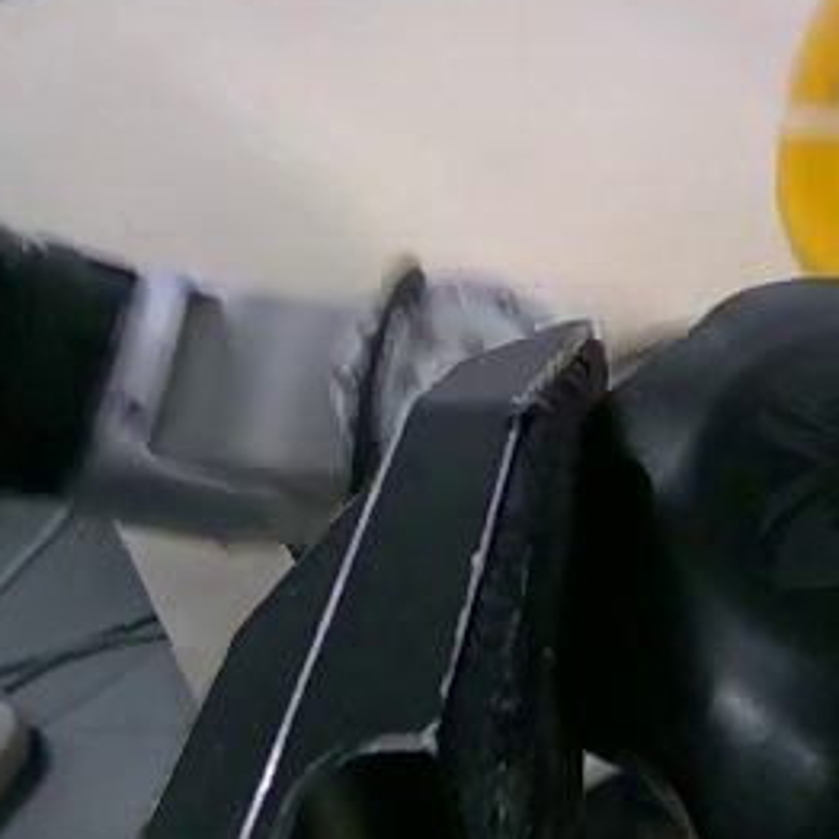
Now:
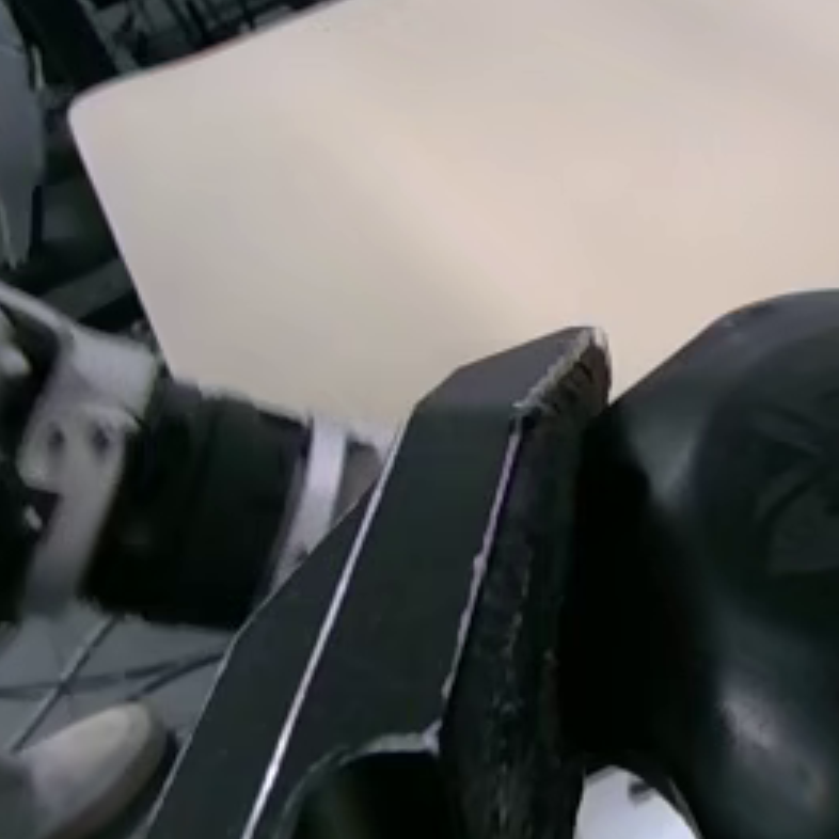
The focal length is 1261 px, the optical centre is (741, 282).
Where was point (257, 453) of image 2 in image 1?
[81, 296]
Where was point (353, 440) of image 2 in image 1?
[194, 290]
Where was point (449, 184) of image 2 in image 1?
[312, 97]
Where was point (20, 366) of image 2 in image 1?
out of view
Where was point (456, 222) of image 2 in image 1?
[319, 133]
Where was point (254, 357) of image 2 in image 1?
hidden
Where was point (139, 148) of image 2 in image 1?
out of view
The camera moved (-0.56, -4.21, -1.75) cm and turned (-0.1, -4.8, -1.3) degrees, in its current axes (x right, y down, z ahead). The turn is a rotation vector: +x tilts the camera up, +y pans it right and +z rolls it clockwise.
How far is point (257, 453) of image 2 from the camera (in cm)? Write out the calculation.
Same point in image 1: (81, 296)
Lens distortion: small
Corrected for the turn = (81, 296) rotated by (0.1, 4.8, 1.3) degrees = (210, 280)
Disparity in y = 280 - 453 = -173 px
Pixels from centre = 280 - 282 = -2 px
Depth = (focal length * move down - pixels from centre * move ahead) / disparity = (1261 * (-4.21) - (-2) * (-1.75)) / (-173) = (-5308.81 - 3.5) / (-173) = -5312.31 / (-173) = 30.7 cm
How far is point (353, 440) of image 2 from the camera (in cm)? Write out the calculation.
Same point in image 1: (194, 290)
Lens distortion: small
Corrected for the turn = (194, 290) rotated by (0.1, 4.8, 1.3) degrees = (315, 277)
Disparity in y = 277 - 440 = -163 px
Pixels from centre = 277 - 282 = -5 px
Depth = (focal length * move down - pixels from centre * move ahead) / disparity = (1261 * (-4.21) - (-5) * (-1.75)) / (-163) = (-5308.81 - 8.75) / (-163) = -5317.56 / (-163) = 32.6 cm
